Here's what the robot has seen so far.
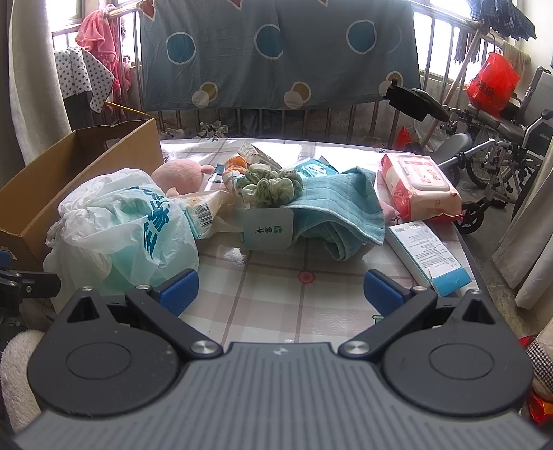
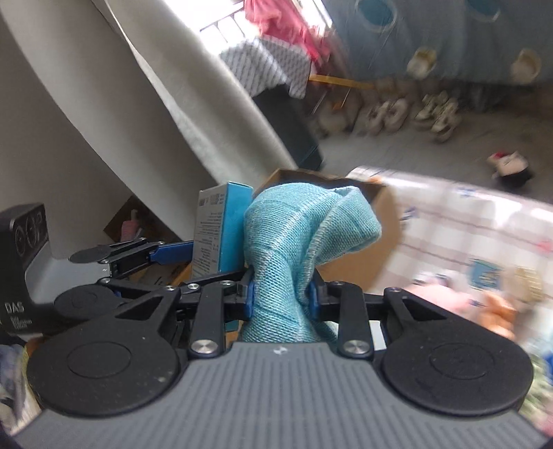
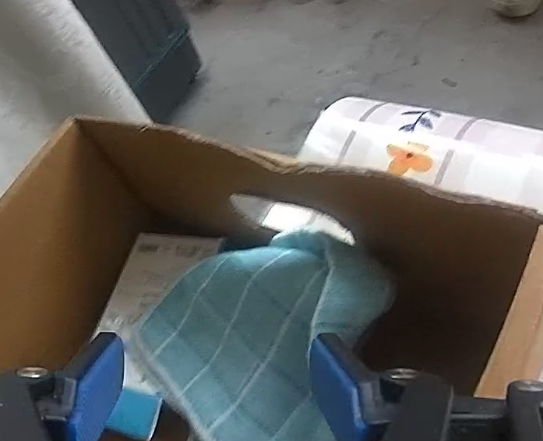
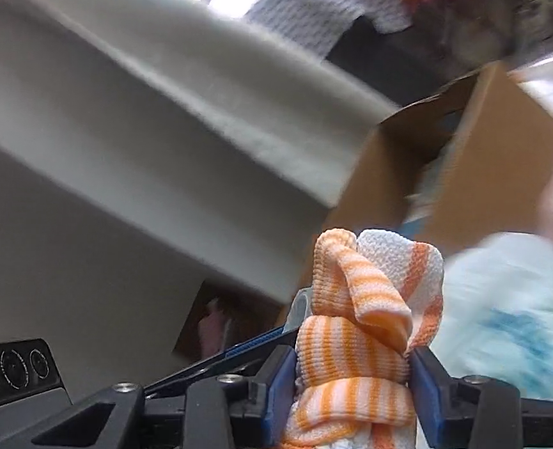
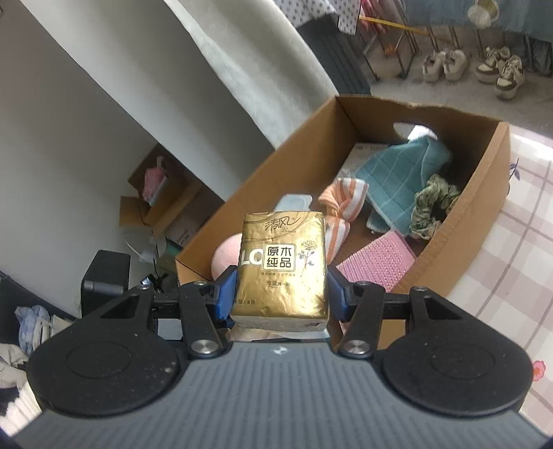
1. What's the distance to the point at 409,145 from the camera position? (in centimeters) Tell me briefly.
Maybe 33 cm.
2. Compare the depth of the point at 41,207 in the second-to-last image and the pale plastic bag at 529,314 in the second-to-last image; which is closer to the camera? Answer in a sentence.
The pale plastic bag at 529,314 in the second-to-last image sits closer.
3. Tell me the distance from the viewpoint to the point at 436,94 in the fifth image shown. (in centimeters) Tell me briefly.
101 cm.
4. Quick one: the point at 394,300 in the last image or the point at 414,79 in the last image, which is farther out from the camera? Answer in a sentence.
The point at 414,79 in the last image lies farther out.
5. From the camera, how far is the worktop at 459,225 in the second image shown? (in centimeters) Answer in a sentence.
I'd estimate 39 cm.
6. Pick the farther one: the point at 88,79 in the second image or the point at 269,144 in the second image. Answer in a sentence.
It would be the point at 269,144 in the second image.
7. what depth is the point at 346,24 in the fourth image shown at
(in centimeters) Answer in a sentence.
It's roughly 127 cm from the lens.
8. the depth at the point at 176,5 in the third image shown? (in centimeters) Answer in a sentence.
That's 114 cm.
